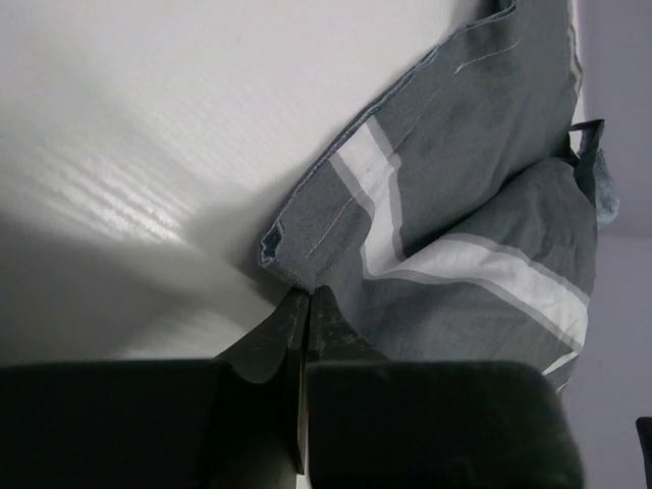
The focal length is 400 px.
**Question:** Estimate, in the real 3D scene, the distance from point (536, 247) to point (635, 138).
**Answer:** 43.9cm

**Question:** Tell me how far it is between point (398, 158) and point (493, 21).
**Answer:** 11.3cm

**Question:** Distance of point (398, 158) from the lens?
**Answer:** 19.8cm

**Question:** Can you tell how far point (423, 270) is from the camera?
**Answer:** 20.8cm

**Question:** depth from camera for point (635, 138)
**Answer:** 54.7cm

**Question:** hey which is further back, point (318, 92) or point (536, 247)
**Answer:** point (536, 247)

